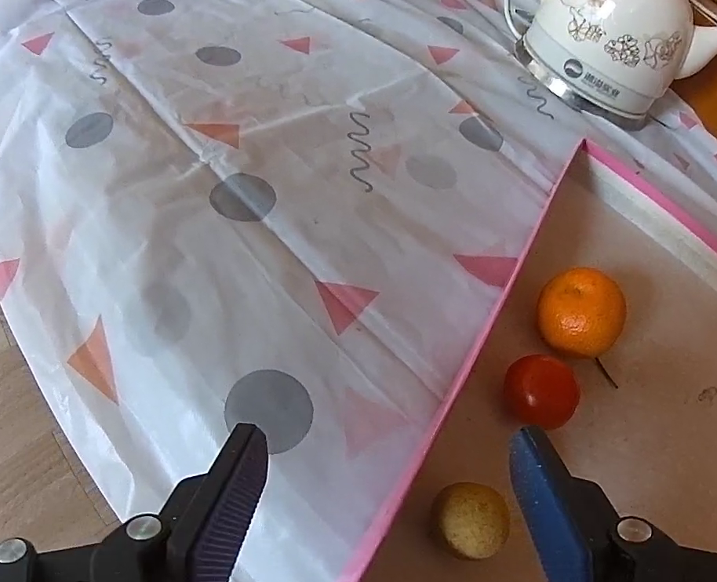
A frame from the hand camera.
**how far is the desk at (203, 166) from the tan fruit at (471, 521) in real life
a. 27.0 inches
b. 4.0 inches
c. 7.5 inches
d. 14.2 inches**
c. 7.5 inches

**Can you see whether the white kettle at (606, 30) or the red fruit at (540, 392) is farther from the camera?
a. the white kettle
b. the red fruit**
a. the white kettle

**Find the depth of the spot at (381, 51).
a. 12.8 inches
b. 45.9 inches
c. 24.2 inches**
a. 12.8 inches

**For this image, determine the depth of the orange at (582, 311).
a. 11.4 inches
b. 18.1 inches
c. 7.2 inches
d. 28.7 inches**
c. 7.2 inches

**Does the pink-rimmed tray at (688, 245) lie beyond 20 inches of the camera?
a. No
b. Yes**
a. No

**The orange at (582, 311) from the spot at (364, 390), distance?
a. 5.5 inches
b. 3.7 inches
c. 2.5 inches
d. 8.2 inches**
b. 3.7 inches

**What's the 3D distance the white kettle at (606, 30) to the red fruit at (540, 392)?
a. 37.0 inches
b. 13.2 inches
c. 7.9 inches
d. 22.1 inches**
b. 13.2 inches

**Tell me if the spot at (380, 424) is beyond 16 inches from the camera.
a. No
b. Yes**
a. No

